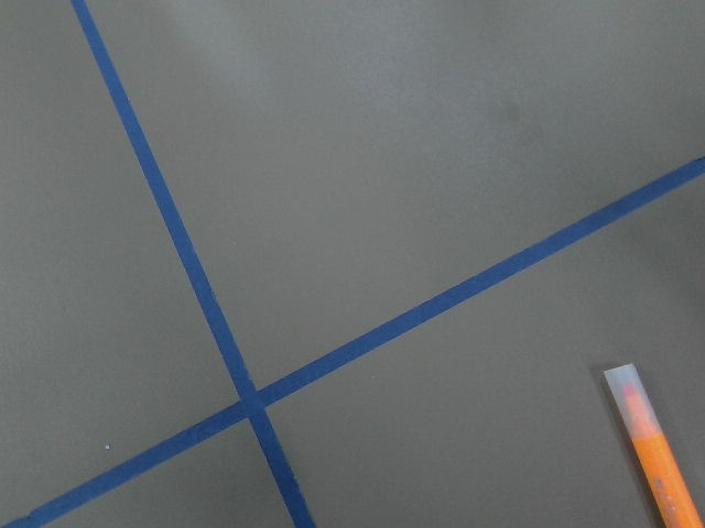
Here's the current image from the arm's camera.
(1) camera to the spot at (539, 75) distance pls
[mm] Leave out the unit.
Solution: 338
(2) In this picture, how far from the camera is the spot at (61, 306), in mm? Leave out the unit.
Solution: 312
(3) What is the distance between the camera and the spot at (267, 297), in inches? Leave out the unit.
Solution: 12.0
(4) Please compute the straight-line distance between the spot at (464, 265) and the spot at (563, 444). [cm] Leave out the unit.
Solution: 10.9
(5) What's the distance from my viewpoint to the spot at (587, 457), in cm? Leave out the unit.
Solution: 26.3
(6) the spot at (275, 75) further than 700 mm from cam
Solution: No
